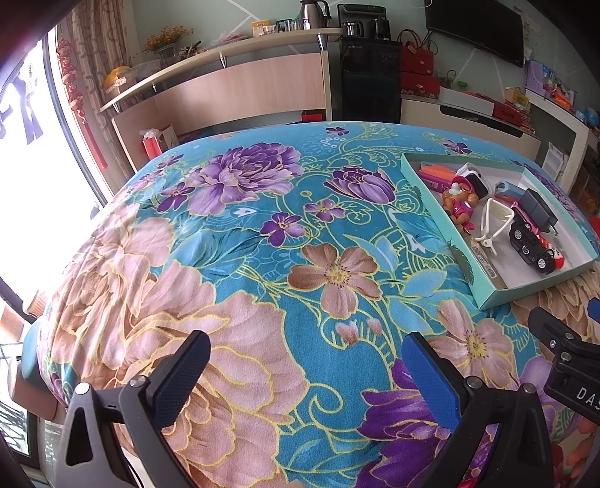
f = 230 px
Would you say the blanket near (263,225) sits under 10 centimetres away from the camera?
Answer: no
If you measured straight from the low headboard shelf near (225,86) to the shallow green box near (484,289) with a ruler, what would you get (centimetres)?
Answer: 163.6
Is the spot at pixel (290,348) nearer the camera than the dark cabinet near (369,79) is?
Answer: yes
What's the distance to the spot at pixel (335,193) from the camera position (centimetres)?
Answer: 26.8
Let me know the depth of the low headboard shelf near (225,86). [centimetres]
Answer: 109.1
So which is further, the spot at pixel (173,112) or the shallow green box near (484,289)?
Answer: spot at pixel (173,112)
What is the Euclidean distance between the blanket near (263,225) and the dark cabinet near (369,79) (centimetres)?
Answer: 123.7
